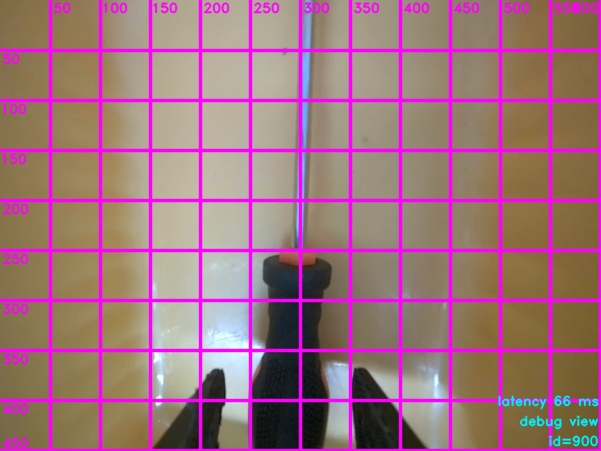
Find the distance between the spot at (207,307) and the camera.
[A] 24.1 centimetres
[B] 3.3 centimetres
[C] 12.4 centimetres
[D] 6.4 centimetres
C
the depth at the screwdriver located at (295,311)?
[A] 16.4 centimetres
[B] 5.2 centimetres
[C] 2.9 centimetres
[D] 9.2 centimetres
D
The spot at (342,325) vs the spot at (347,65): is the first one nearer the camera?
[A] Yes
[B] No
B
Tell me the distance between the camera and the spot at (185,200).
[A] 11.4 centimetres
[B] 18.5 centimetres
A
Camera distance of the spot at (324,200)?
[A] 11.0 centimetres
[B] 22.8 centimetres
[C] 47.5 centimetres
A
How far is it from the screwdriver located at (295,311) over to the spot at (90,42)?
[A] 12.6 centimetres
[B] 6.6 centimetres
A
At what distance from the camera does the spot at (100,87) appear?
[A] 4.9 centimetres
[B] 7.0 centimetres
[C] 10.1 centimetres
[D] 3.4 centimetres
C
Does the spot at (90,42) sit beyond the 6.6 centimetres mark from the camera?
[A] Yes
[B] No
A
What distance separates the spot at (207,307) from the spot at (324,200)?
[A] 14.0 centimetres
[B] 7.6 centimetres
B
